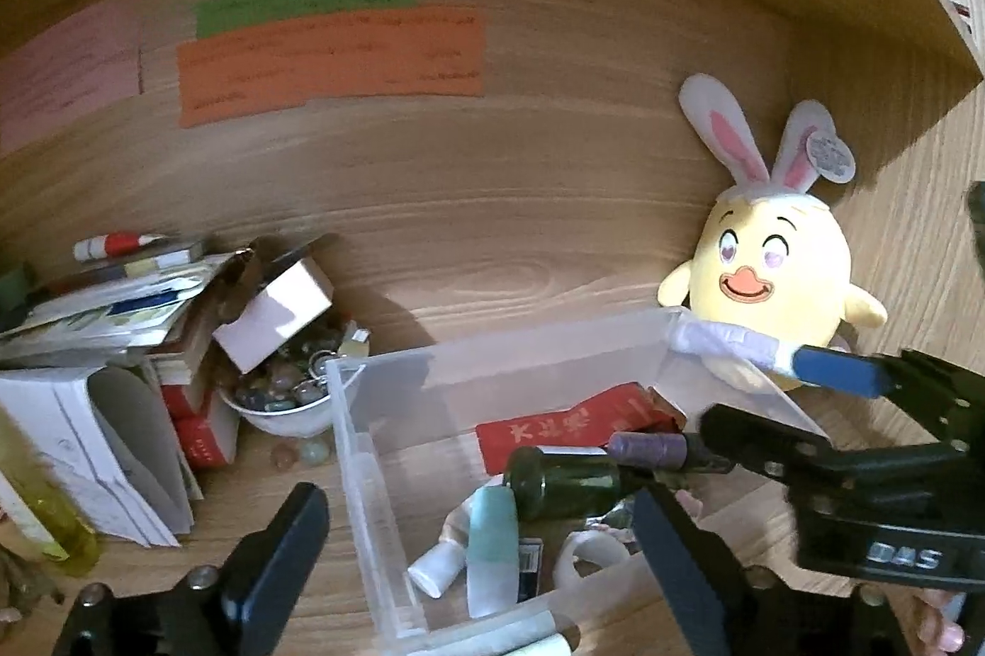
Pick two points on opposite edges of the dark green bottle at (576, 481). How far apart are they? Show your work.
Physical size ≈ 3.7 cm
Opposite edges: (576, 448), (576, 518)
Size in pixels = 518 - 448 = 70 px
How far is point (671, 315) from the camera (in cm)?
30.7
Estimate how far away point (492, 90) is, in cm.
25.7
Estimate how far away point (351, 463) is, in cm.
17.9
